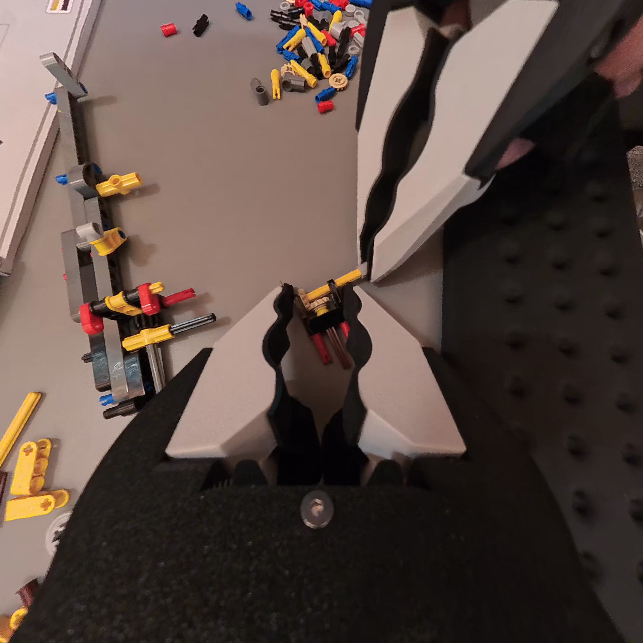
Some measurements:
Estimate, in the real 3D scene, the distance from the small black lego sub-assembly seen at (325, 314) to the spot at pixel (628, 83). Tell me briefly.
Looks like 145 mm.

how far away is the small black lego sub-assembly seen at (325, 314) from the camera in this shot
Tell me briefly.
141 mm from the camera.

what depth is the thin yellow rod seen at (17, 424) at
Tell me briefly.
Approximately 131 mm.

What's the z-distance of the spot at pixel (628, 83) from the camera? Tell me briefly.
The camera is 99 mm from the spot at pixel (628, 83).

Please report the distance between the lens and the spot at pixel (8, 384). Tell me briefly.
140 mm, roughly.

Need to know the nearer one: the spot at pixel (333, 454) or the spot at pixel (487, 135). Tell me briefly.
The closer one is the spot at pixel (487, 135).

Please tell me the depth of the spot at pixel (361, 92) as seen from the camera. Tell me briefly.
The spot at pixel (361, 92) sits about 121 mm away.

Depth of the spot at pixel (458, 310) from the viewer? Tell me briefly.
The spot at pixel (458, 310) sits about 137 mm away.

